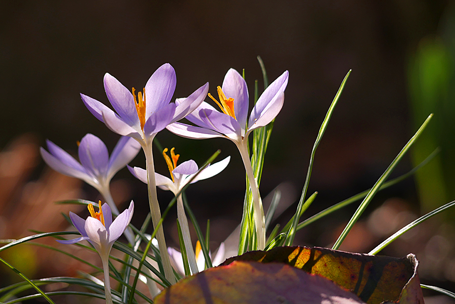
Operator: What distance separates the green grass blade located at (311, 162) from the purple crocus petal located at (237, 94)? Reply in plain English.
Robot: Just about 2 inches.
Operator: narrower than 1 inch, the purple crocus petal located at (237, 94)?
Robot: yes
